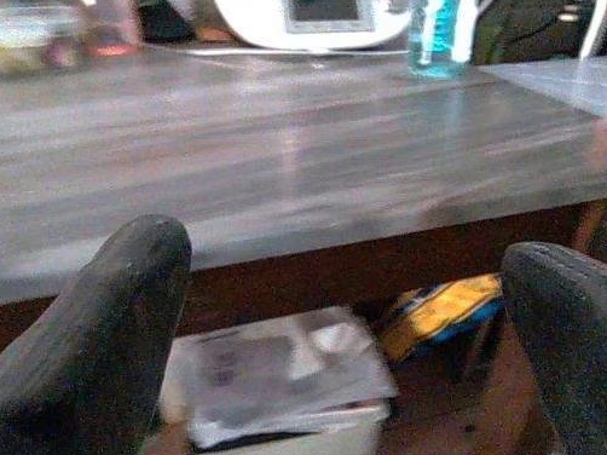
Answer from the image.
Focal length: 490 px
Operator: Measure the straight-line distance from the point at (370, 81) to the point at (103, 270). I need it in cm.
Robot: 45.1cm
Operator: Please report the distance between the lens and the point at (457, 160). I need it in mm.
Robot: 321mm
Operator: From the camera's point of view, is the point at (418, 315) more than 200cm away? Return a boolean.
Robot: False
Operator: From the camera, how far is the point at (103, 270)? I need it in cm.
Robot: 7.6cm
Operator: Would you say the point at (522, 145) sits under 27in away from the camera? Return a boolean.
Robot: True
